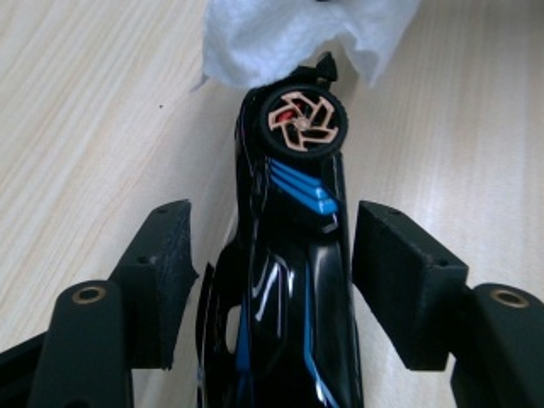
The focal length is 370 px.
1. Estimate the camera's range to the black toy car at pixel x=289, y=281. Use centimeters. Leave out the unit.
6.9
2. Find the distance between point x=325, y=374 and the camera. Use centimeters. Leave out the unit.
6.5
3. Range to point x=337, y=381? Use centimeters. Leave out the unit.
6.5
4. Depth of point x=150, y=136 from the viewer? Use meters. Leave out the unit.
0.164
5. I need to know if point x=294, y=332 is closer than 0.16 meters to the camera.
Yes.
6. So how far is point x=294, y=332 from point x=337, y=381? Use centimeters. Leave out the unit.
1.1
